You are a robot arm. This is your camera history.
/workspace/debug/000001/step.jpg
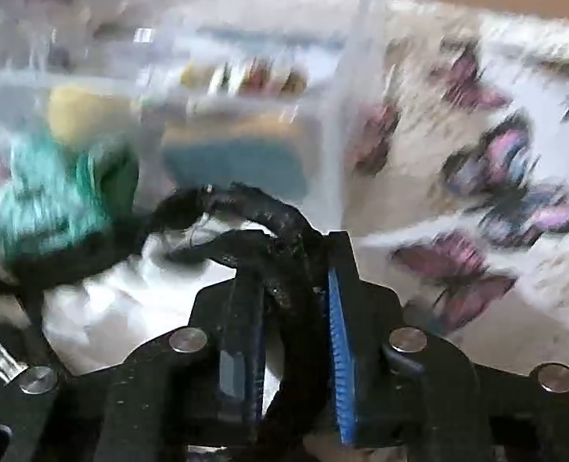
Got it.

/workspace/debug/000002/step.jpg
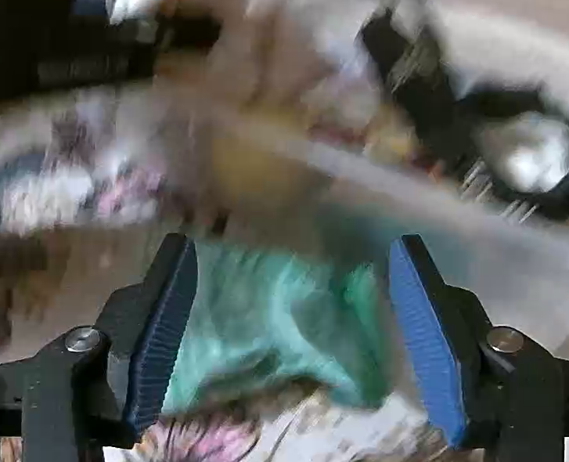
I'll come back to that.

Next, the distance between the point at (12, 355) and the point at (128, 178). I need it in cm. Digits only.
10.7
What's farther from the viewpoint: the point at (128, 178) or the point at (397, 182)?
point at (128, 178)
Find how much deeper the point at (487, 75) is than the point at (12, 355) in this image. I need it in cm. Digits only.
7.7
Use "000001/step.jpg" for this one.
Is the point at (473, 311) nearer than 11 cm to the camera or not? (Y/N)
N
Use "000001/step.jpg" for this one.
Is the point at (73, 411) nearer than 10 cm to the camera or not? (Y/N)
Y
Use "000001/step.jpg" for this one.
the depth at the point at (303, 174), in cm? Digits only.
18.8
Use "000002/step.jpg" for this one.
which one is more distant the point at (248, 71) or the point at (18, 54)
point at (248, 71)
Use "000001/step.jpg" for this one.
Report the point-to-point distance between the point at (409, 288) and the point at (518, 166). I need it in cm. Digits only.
9.0
